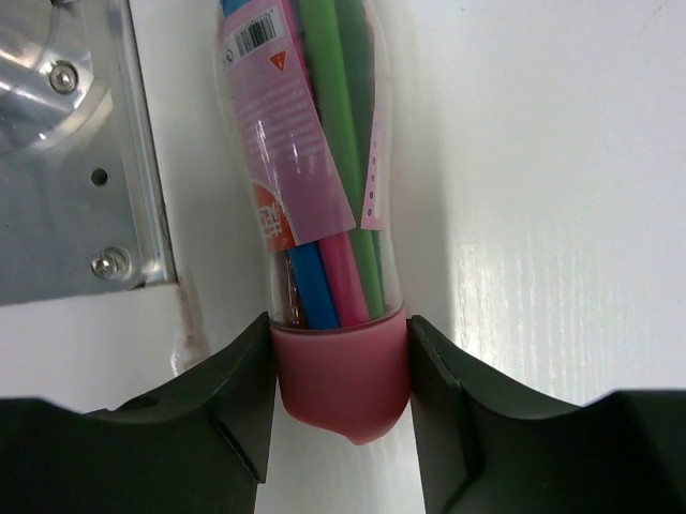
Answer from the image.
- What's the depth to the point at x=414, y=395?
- Approximately 12.7 cm.
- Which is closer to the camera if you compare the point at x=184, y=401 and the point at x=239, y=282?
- The point at x=184, y=401.
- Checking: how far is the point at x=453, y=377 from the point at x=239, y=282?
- Approximately 9.1 cm.
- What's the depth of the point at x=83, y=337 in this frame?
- Approximately 15.8 cm.
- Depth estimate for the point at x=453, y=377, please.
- Approximately 8.9 cm.
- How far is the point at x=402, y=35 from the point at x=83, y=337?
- Approximately 15.9 cm.
